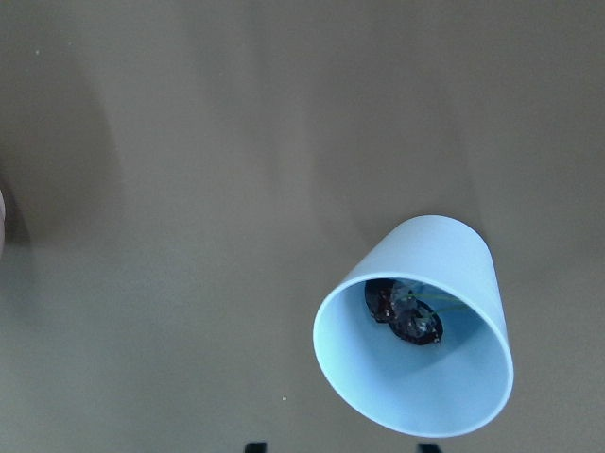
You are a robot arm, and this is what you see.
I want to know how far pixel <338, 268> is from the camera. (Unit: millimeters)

264 millimeters

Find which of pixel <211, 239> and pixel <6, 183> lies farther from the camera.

pixel <6, 183>

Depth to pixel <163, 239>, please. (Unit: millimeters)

317 millimeters

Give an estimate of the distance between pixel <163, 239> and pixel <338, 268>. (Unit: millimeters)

135 millimeters

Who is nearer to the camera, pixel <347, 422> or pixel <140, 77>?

pixel <140, 77>

